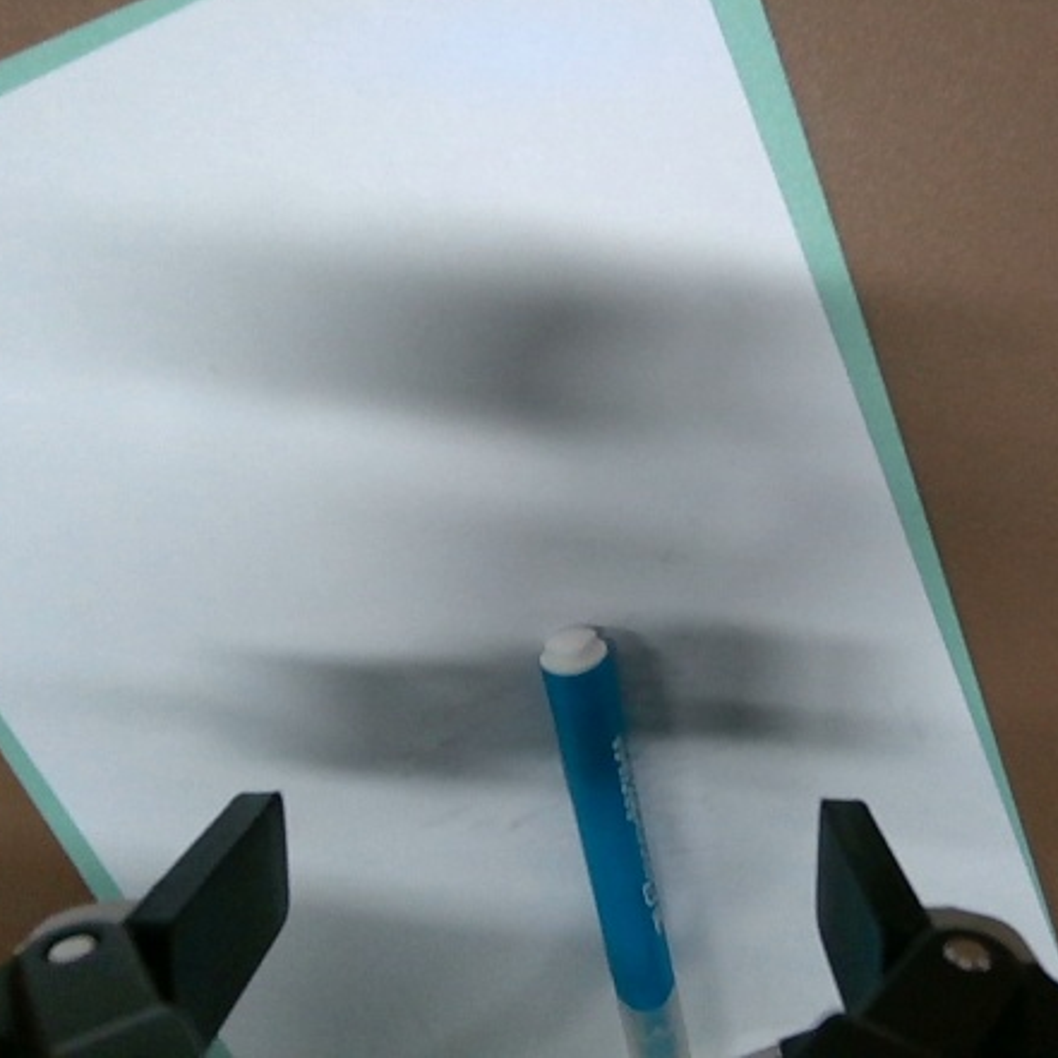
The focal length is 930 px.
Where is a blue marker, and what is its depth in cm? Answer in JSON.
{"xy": [576, 656], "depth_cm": 20.8}
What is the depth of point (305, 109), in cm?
18.6
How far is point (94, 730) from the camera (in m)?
0.22
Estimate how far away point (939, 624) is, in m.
0.22
